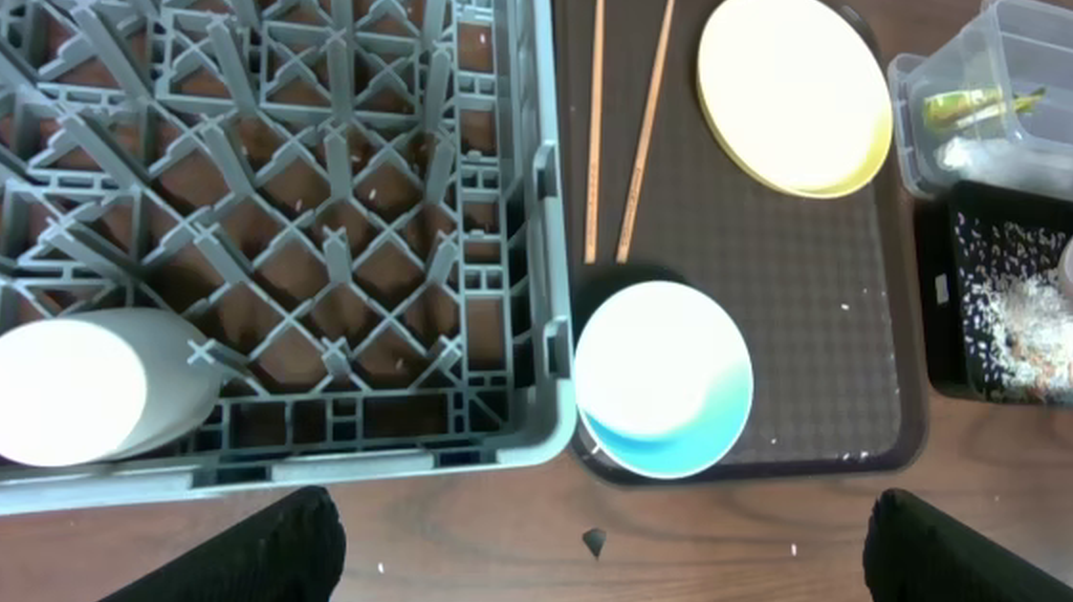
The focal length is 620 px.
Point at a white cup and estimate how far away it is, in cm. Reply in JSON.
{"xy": [96, 392], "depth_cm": 24.0}
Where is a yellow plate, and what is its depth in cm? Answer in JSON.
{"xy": [792, 92], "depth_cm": 51.8}
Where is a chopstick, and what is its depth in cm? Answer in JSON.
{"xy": [660, 52], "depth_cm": 48.3}
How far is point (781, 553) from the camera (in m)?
0.43
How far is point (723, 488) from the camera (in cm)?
43.0
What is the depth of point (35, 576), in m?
0.30
